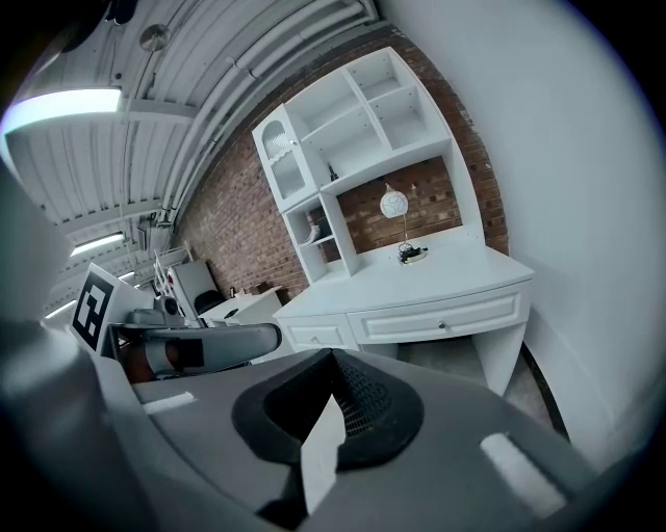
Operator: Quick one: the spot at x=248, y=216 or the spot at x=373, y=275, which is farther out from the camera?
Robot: spot at x=248, y=216
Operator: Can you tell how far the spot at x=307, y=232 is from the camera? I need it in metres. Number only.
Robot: 1.087
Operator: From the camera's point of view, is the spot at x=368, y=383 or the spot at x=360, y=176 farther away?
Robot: spot at x=360, y=176
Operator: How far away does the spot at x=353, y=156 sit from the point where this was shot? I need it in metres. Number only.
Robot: 0.860
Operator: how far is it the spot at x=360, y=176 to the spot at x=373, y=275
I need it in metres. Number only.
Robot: 0.528
